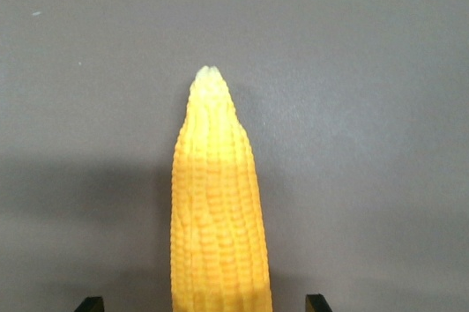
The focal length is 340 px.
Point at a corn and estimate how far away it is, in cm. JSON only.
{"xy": [221, 294], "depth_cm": 14.5}
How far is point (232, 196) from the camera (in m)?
0.149
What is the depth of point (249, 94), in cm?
18.7
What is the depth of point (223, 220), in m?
0.147
